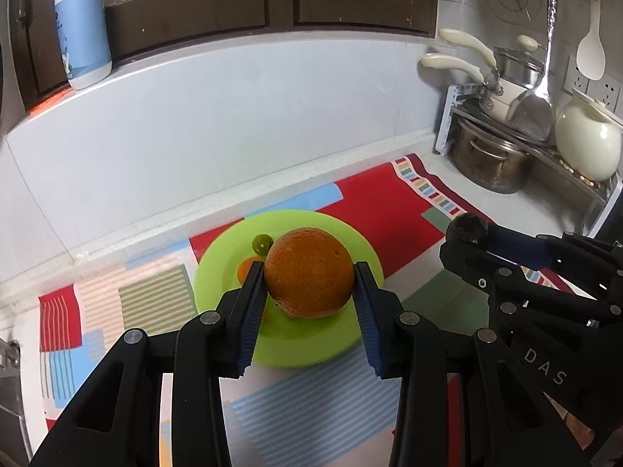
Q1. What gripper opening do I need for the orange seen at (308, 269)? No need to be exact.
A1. About 0.04 m, judging by the image.

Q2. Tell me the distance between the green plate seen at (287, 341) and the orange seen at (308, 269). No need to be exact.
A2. They're about 0.18 m apart.

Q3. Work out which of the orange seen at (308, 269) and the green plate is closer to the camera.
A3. That's the orange.

